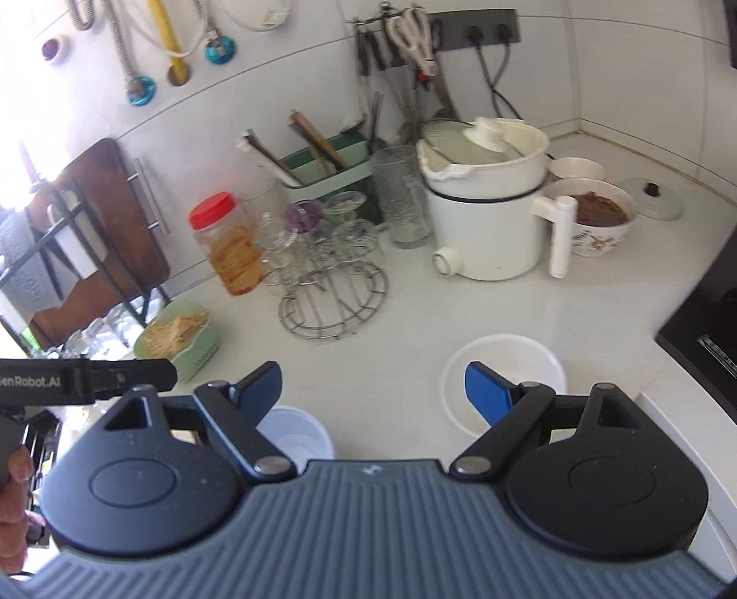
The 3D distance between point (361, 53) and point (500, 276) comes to forty-three centimetres.
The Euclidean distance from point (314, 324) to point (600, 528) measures forty-six centimetres.
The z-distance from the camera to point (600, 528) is three centimetres.
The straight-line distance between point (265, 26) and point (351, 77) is nineteen centimetres.
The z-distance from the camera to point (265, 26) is forty-three centimetres.
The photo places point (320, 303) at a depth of fifty-one centimetres.
